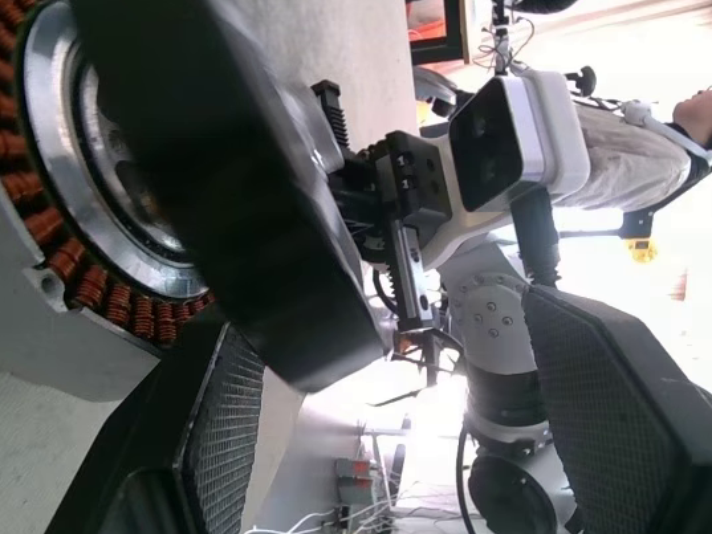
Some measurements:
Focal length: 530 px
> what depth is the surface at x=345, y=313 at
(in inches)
Roughly 3 inches from the viewpoint.
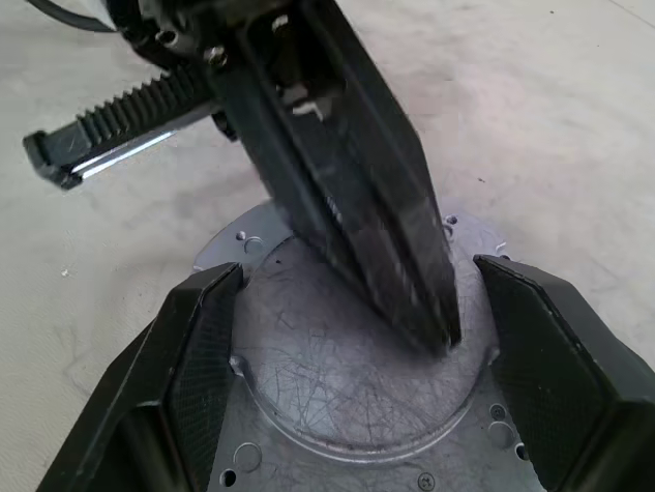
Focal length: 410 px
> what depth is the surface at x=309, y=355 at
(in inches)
Roughly 4 inches from the viewpoint.
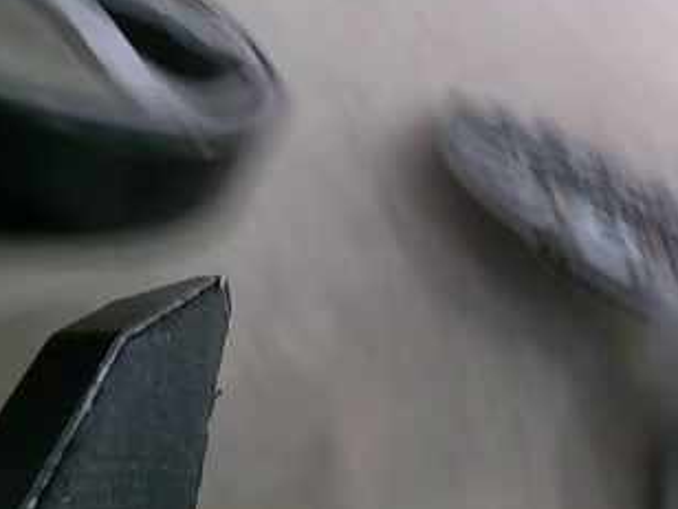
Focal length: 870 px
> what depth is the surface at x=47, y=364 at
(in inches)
Roughly 3 inches from the viewpoint.
